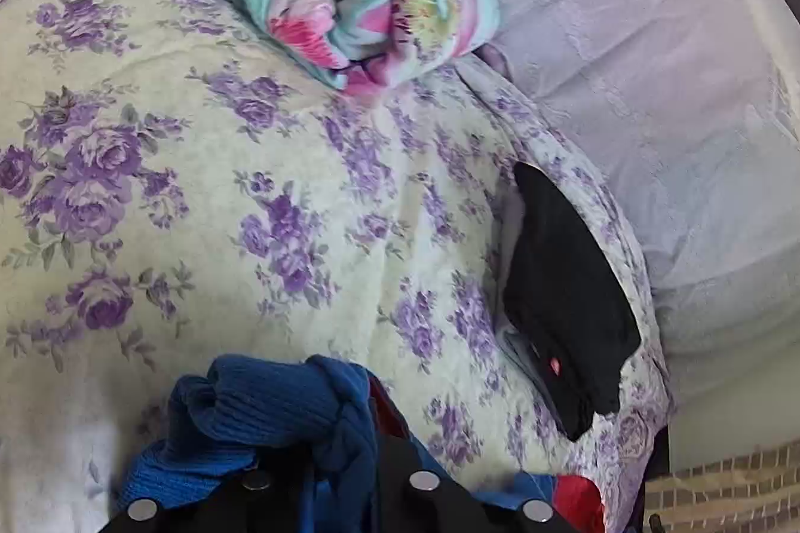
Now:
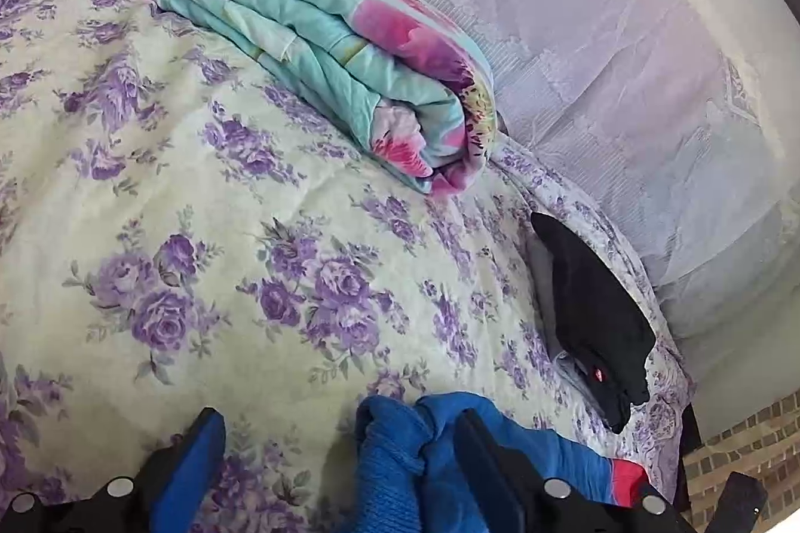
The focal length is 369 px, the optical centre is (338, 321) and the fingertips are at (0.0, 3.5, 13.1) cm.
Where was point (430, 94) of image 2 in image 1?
out of view
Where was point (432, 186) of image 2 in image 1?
[348, 81]
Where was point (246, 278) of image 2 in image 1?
out of view
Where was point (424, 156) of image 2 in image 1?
[336, 42]
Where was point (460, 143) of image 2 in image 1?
[383, 27]
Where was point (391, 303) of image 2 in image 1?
[166, 186]
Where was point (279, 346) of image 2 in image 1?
out of view
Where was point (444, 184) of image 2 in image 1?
[363, 79]
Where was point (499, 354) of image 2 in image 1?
[392, 302]
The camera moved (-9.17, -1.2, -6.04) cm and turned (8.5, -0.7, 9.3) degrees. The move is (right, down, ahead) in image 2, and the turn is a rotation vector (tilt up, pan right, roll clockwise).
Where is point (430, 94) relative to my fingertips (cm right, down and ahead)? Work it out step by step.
Match in image 1: out of view, so can't triangulate
Estimated depth: about 22.9 cm
Right of the camera: about 6.8 cm
Down from the camera: about -16.8 cm
Offset = (right, down, depth) - fingertips = (6.8, -16.8, 22.9) - (0.0, 3.5, 13.1) = (6.8, -20.3, 9.8) cm
Between the fingers? no
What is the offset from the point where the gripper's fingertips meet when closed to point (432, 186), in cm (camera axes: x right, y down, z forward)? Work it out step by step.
Match in image 1: (348, 81)
Lens distortion: too large to triangulate
Estimated depth: about 28.4 cm
Right of the camera: about 7.9 cm
Down from the camera: about -11.2 cm
Offset = (right, down, depth) - fingertips = (7.9, -11.2, 28.4) - (0.0, 3.5, 13.1) = (7.9, -14.7, 15.3) cm
Between the fingers? no
